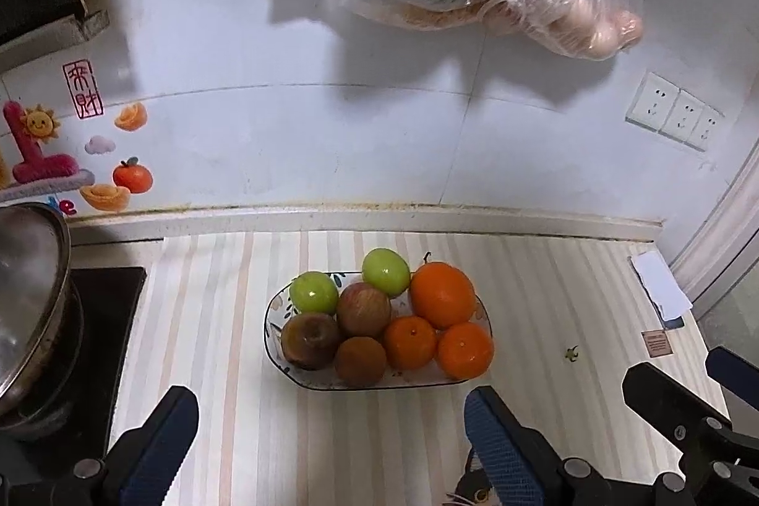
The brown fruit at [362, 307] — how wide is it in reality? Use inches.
I'd put it at 2.4 in.
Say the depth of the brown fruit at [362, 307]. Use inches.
Roughly 15.9 in from the viewpoint.
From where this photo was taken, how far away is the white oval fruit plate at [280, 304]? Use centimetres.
I'd say 45.5 cm.
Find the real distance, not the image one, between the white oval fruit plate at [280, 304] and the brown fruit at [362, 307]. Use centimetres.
Around 10.7 cm, point to point.
